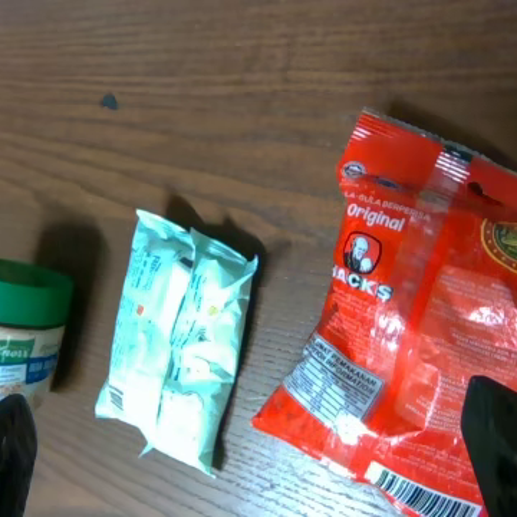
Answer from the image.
1. How much farther forward along the approach axis is the jar at (6, 316) than the fingertips?
Approx. 14.5 centimetres.
2. left or right to line up w/ the jar at (6, 316)?
It's left for the jar at (6, 316).
